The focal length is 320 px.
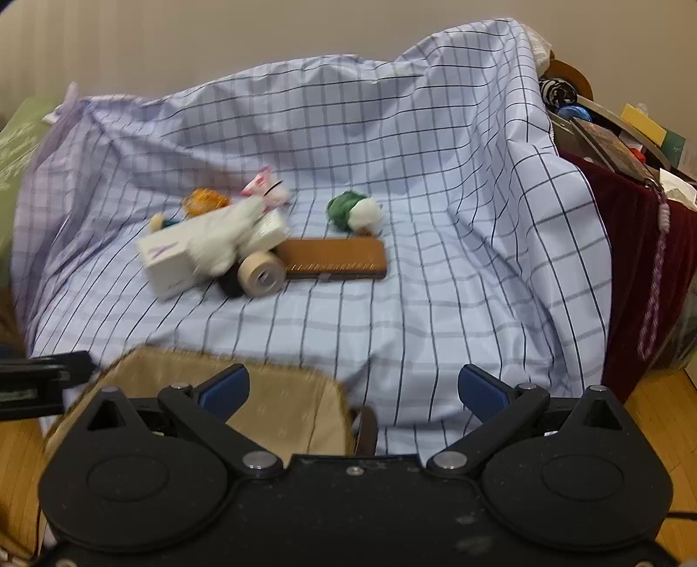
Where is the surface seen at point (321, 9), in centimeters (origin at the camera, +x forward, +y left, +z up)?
(43.8, 6.7, 52.0)

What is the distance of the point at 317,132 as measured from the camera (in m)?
0.532

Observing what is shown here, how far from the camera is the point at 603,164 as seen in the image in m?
0.252

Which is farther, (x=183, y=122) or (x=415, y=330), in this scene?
(x=183, y=122)

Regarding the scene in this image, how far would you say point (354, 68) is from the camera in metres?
0.485

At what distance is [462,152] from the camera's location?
52.0cm

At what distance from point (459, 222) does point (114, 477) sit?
50.7 cm

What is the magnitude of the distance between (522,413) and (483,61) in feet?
2.134

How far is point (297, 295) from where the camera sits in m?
0.347

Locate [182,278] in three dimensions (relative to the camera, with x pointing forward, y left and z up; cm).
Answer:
(35.5, 21.3, 1.2)

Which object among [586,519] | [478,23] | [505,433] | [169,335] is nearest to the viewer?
[586,519]

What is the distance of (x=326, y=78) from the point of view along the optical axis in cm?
48.7

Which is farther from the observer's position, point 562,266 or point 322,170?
point 322,170

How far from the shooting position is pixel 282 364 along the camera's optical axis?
29.7cm

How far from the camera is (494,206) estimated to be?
16.17 inches

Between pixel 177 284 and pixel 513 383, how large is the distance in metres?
0.388

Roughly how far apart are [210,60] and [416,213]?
1.637 feet

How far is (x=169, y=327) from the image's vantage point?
30.4 cm

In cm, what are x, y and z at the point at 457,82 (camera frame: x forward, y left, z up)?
(47.8, -17.8, 36.9)

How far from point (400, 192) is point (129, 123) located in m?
0.578

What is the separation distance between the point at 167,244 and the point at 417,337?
313 millimetres

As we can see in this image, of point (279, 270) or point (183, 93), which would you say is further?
point (183, 93)

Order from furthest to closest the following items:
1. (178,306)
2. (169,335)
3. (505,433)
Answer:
(178,306)
(169,335)
(505,433)
